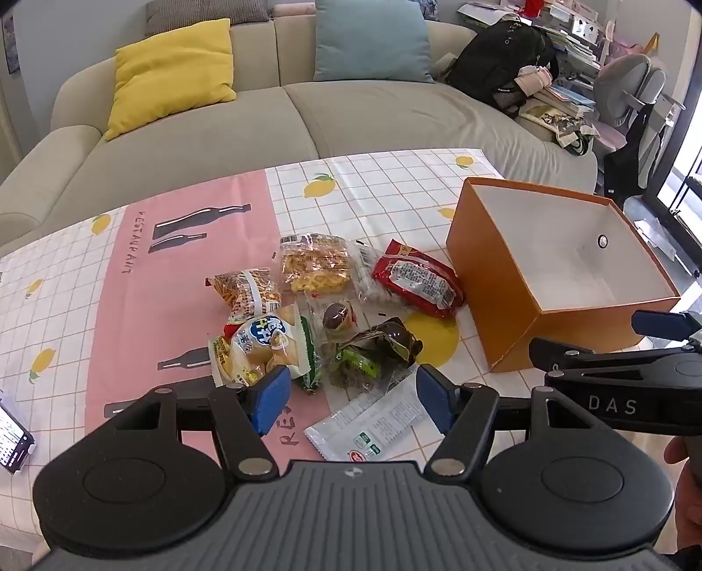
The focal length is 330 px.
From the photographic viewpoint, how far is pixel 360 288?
375mm

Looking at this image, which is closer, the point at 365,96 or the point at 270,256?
the point at 270,256

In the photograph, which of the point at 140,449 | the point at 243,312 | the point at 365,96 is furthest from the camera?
the point at 365,96

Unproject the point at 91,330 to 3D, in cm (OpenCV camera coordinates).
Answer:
(-36.1, 4.9, 34.5)

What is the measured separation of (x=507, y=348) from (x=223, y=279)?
1.044 feet

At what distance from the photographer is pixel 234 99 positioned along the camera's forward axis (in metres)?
0.833

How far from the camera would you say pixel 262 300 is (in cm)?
34.9

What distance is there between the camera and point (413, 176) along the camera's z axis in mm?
591

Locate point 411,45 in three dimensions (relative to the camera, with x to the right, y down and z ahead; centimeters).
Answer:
(21.7, -93.6, 95.1)

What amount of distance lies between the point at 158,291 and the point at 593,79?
1597mm

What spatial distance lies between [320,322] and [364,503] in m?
0.309

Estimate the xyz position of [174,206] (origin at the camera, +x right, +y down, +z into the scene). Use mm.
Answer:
(-325, -162, 518)

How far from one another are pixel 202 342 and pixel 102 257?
0.289 m

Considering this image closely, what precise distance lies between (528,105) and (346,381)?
1156 millimetres

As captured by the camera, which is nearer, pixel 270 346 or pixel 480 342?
pixel 270 346

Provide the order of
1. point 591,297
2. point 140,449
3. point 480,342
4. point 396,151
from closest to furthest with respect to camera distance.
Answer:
point 140,449, point 480,342, point 591,297, point 396,151

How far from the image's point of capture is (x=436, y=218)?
51.2 centimetres

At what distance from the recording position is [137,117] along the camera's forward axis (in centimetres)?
73.0

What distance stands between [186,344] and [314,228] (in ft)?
0.813

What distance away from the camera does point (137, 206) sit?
520 millimetres

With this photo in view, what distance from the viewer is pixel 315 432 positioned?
0.294m

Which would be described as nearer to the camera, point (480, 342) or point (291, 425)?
point (291, 425)

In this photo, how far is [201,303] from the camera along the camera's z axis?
1.265ft
